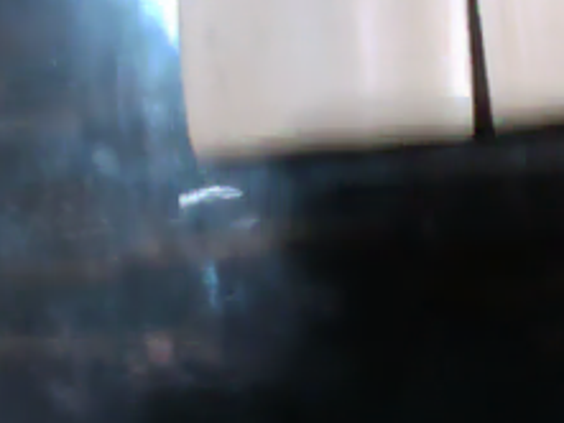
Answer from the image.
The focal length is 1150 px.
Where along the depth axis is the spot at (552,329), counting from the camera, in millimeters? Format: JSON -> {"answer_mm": 301}
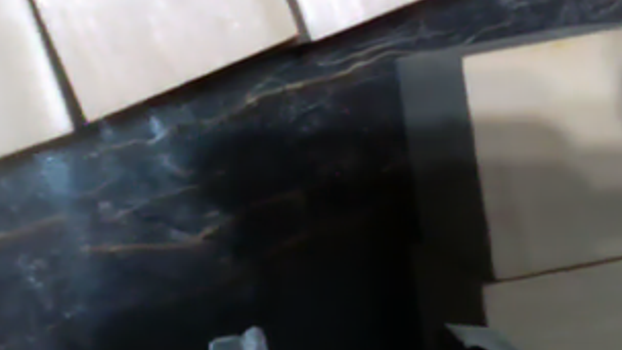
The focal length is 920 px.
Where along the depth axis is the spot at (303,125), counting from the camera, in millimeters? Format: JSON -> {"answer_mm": 292}
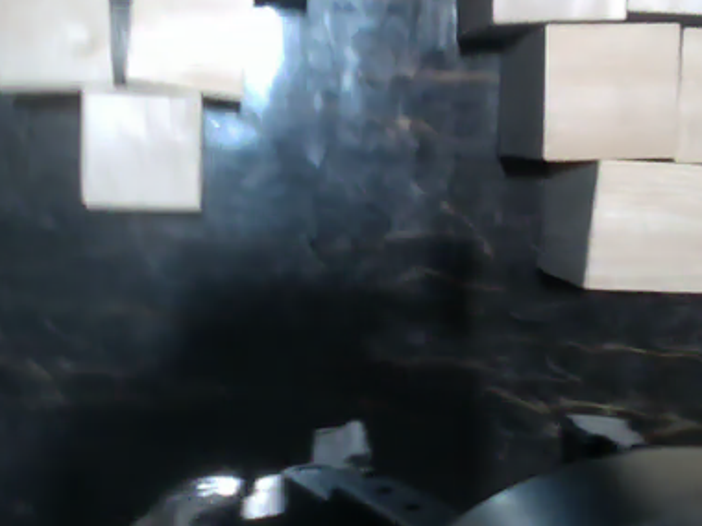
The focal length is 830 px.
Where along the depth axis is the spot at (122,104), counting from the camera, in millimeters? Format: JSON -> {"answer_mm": 348}
